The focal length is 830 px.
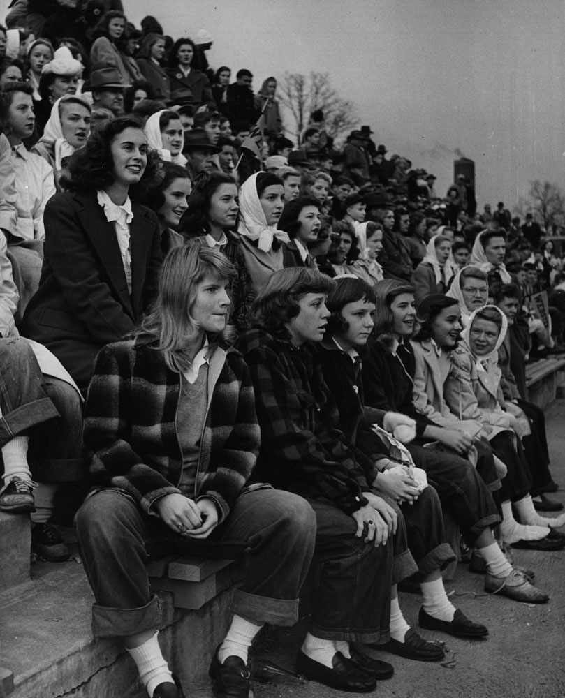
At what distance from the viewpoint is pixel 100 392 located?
298 cm

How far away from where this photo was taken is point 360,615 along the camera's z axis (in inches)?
131

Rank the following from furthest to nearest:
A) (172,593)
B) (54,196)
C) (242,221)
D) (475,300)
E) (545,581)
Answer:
(475,300) > (242,221) > (545,581) > (54,196) > (172,593)

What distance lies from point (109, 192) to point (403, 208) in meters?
9.96

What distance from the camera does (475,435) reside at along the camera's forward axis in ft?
16.7

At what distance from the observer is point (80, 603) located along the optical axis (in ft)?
9.53

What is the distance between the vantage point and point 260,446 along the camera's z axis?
348 cm

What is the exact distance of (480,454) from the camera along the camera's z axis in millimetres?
4980

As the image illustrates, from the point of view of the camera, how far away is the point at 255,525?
3.00m

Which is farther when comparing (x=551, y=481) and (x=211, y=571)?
(x=551, y=481)

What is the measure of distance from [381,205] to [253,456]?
8.62m

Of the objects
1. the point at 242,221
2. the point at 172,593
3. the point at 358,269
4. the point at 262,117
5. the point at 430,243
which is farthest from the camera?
the point at 262,117

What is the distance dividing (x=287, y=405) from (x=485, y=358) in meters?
2.89

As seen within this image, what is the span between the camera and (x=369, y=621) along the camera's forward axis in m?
3.34

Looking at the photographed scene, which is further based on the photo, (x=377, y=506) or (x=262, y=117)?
(x=262, y=117)

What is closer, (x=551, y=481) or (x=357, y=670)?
(x=357, y=670)

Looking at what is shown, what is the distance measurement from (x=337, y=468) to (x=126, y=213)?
1.55m

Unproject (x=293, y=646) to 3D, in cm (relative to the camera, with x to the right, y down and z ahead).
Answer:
(5, 130, 364)

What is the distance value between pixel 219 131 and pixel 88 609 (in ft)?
25.7

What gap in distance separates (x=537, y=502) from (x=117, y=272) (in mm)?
4117

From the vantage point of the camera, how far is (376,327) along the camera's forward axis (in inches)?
200

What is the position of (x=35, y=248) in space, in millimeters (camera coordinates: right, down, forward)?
(-1424, -581, 4797)

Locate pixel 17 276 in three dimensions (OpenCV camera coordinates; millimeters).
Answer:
(-1246, -339, 3910)
